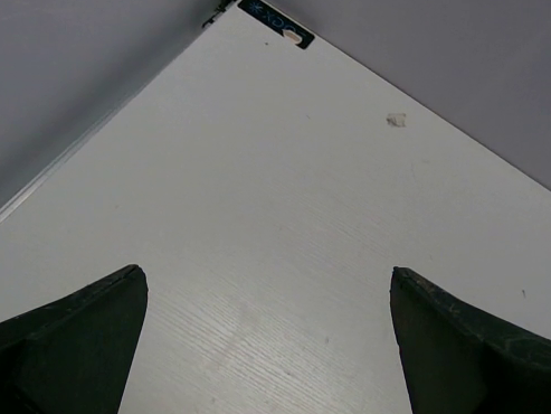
How far away does the point at 312,405 sit from the point where this was shot? Tell me briefly.
Answer:
The point at 312,405 lies at roughly 40.5 centimeters from the camera.
How far away does the point at 488,87 sit from the point where this was shot? Tell me briefly.
Answer:
The point at 488,87 lies at roughly 53.9 centimeters from the camera.
How far away does the point at 92,90 sit from the point where this was shot? Tell me briefly.
Answer:
The point at 92,90 lies at roughly 49.4 centimeters from the camera.
